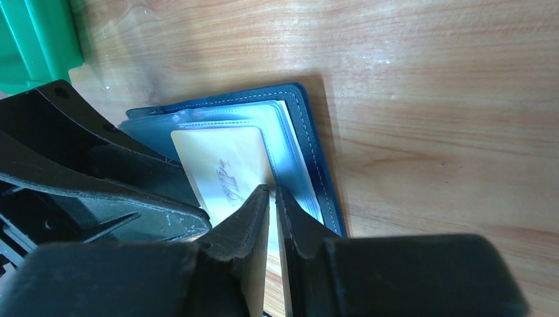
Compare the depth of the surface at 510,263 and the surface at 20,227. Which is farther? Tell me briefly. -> Looks like the surface at 20,227.
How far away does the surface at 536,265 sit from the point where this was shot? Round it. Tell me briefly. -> 9 cm, roughly.
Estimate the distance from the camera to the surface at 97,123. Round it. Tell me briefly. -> Its depth is about 17 cm.
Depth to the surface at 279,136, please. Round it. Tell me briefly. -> About 13 cm.
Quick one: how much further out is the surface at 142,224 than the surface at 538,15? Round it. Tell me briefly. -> Around 8 cm, I think.
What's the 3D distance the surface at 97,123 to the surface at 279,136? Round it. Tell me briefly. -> I get 12 cm.
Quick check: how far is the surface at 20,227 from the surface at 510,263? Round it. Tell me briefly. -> That's roughly 21 cm.
